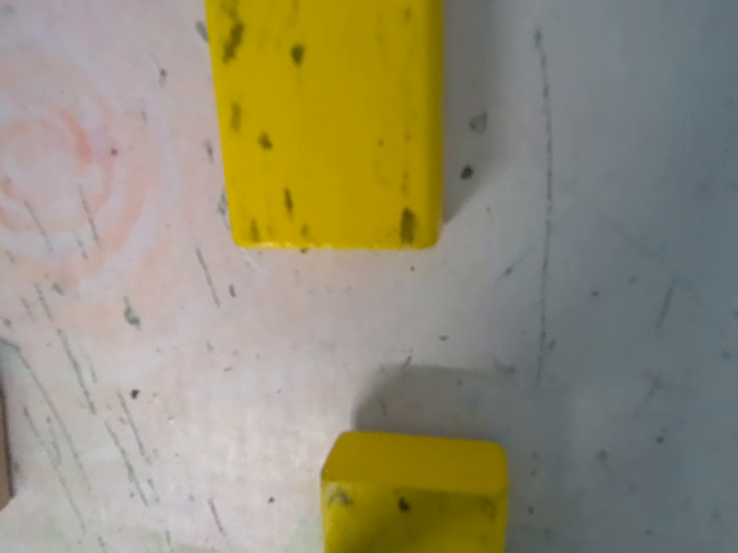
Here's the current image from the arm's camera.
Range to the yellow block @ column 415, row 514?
7.2 centimetres
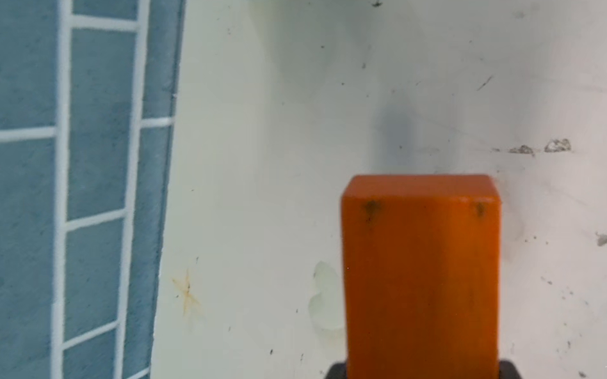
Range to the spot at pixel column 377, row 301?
8.0 centimetres
